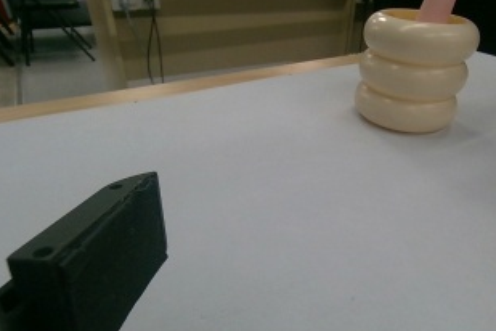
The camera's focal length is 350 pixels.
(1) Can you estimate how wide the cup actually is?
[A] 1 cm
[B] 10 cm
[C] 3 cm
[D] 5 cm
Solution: [B]
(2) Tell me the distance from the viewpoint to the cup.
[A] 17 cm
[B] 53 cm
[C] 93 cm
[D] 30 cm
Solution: [D]
